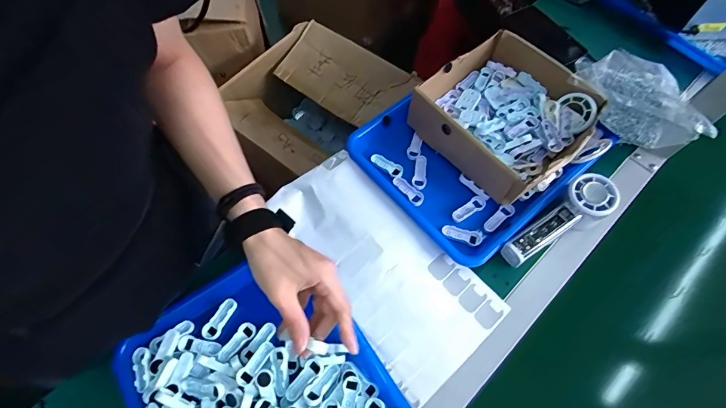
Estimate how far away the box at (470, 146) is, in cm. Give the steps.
Edges: (445, 64), (566, 164)
True span ~ 22.1 cm
Apparent span = sqrt((566 - 445)**2 + (164 - 64)**2) = 157 px
Focal length ~ 380 px
Distance = focal length * true span / apparent span = 380 * 22.1 / 157 = 53.5 cm
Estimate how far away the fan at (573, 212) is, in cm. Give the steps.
Edges: (501, 255), (613, 182)
True span ~ 16.6 cm
Apparent span = sqrt((613 - 501)**2 + (255 - 182)**2) = 134 px
Distance = focal length * true span / apparent span = 380 * 16.6 / 134 = 47.1 cm
